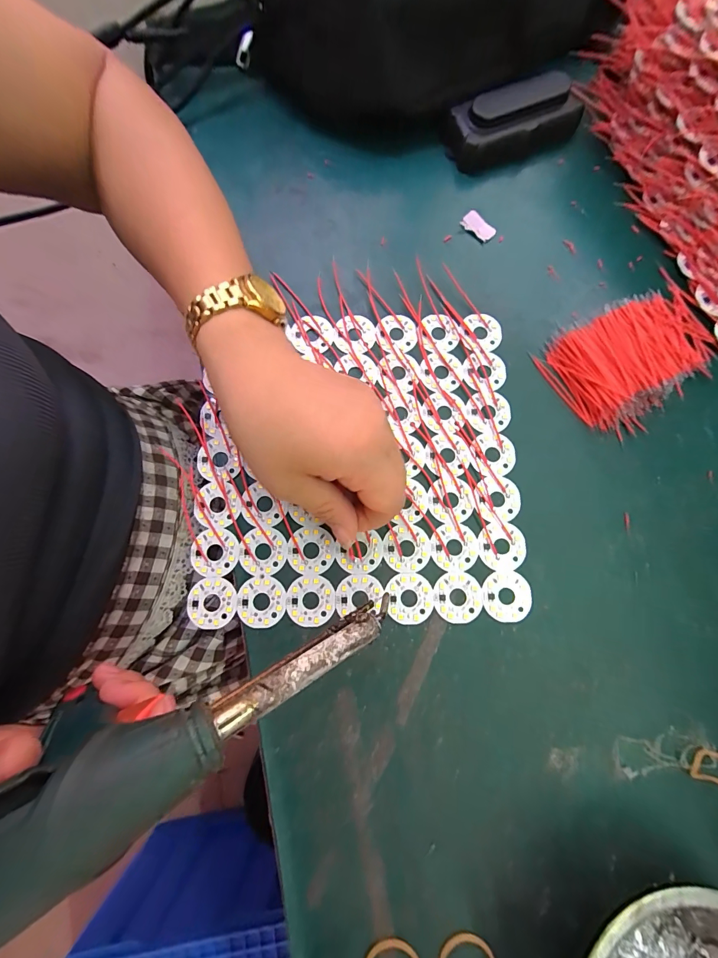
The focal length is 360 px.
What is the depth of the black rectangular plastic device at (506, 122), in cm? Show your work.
Edge pixels: (447, 148), (582, 102)
Real size ≈ 11.3 cm
Size in the image = √((582 − 447)² + (148 − 102)²) = 143 px
Depth = focal length × real size ÷ size in the image = 360 × 11.3 ÷ 143 = 28.4 cm
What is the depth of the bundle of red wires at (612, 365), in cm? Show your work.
Edge pixels: (565, 403), (698, 319)
Real size ≈ 11.1 cm
Size in the image = √((698 − 565)² + (403 − 319)²) = 157 px
Depth = focal length × real size ÷ size in the image = 360 × 11.1 ÷ 157 = 25.5 cm
